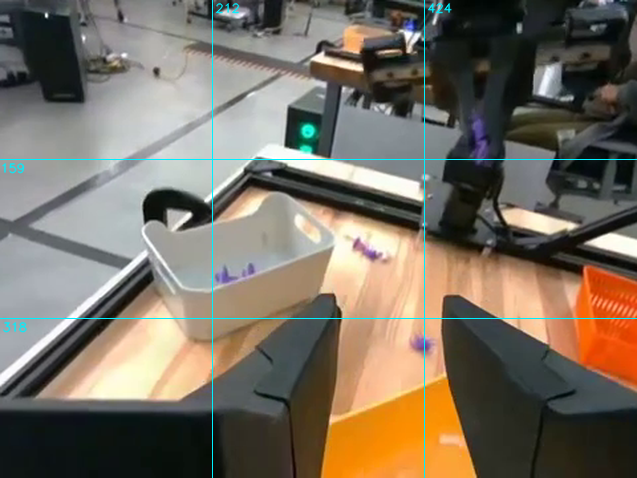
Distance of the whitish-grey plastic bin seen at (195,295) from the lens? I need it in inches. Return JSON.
{"result_in": 16.8}
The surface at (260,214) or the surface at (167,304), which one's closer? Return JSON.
{"result": "surface at (167,304)"}
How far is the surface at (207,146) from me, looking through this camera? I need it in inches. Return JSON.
{"result_in": 114.5}
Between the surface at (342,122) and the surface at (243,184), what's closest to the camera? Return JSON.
{"result": "surface at (243,184)"}
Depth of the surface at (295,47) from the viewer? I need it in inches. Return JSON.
{"result_in": 210.0}
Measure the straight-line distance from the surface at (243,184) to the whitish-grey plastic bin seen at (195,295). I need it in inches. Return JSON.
{"result_in": 13.8}
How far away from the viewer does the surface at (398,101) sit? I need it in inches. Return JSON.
{"result_in": 14.5}
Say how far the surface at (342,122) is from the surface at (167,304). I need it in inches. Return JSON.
{"result_in": 51.8}
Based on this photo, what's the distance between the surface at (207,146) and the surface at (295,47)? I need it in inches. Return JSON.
{"result_in": 119.2}
